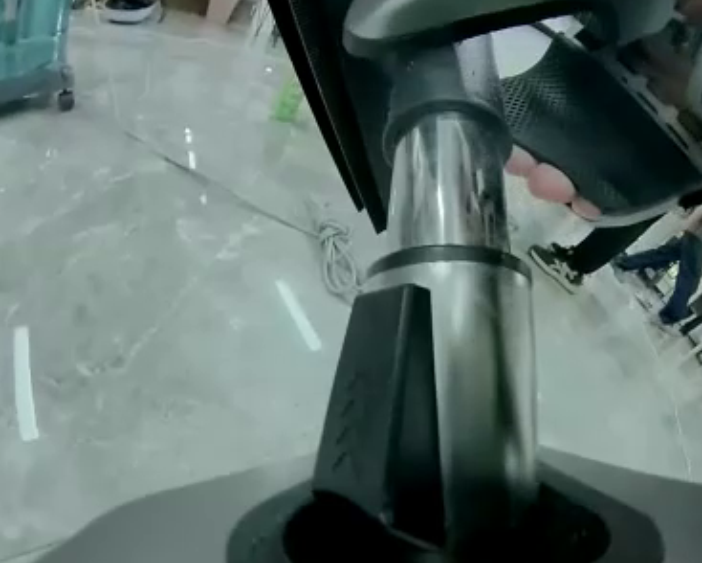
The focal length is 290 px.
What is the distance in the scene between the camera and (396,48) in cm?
7.6

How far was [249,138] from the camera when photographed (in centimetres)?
79.6

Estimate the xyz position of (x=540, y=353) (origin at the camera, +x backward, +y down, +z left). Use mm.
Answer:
(-624, 186, -479)

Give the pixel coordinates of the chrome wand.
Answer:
(446, 223)

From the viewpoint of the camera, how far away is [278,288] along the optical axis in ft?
1.58

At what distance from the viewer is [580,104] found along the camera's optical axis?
3.42 inches

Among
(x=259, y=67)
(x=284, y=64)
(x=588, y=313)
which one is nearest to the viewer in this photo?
(x=588, y=313)

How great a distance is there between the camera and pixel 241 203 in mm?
593

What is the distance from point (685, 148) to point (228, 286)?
0.50m

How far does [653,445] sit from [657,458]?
0.05m

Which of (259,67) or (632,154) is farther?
(259,67)

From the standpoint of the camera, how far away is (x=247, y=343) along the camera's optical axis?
0.40m

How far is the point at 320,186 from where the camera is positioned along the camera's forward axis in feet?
2.50

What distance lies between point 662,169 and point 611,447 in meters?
0.79

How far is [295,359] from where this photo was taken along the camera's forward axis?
405mm

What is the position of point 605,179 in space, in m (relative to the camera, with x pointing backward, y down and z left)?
(-0.084, -0.045, -0.098)

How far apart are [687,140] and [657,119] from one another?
1.5cm

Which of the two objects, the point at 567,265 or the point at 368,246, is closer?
the point at 368,246
